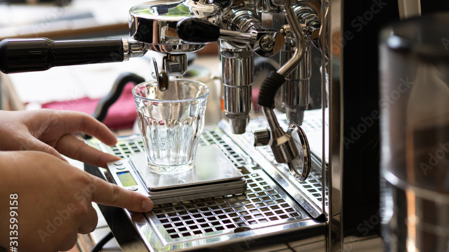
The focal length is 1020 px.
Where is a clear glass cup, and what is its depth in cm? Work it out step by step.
Location: (170, 123)
Endpoints: (168, 172), (174, 78)
Span in pixels = sqrt((174 - 168)**2 + (172 - 78)**2) = 94 px
Real span ~ 9.2 cm
Depth = focal length * real span / span in pixels = 1020 * 9.2 / 94 = 99.8 cm
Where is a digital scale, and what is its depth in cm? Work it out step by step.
Location: (181, 184)
Endpoints: (112, 176), (242, 177)
Span in pixels = sqrt((242 - 112)**2 + (177 - 176)**2) = 130 px
Real span ~ 12.7 cm
Depth = focal length * real span / span in pixels = 1020 * 12.7 / 130 = 99.6 cm
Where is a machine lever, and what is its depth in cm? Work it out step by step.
Location: (198, 31)
Endpoints: (177, 28), (220, 34)
Span in pixels = sqrt((220 - 177)**2 + (34 - 28)**2) = 43 px
Real span ~ 3.7 cm
Depth = focal length * real span / span in pixels = 1020 * 3.7 / 43 = 87.8 cm
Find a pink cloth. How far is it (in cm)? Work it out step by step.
Location: (114, 114)
Endpoints: (44, 104), (136, 112)
Span in pixels = sqrt((136 - 44)**2 + (112 - 104)**2) = 92 px
Real span ~ 12.6 cm
Depth = focal length * real span / span in pixels = 1020 * 12.6 / 92 = 139.7 cm
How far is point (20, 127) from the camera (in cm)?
101.2
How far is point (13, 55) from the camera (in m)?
0.883
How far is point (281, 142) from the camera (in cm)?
91.0
